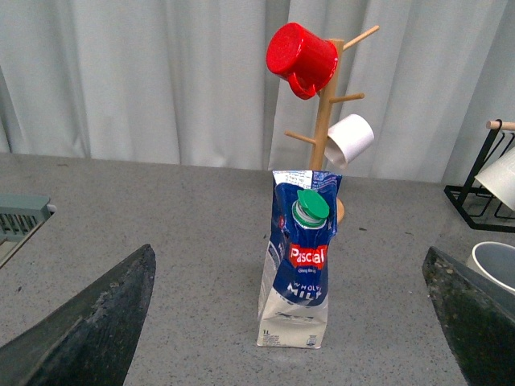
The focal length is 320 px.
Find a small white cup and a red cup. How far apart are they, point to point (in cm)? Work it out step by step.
Small white cup: at (351, 136), depth ≈ 51.2 cm
Red cup: at (301, 58), depth ≈ 39.2 cm
Offset across the image ≈ 12.0 cm
Depth offset = 51.2 − 39.2 = 12.0 cm
Total distance = √(offset across the image² + depth offset²) = √(12.0² + 12.0²) = 17.0 cm
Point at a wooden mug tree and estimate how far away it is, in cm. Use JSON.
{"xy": [327, 100], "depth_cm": 47.4}
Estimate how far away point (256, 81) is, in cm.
60.8
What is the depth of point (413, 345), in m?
0.38
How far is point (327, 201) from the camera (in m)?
0.29
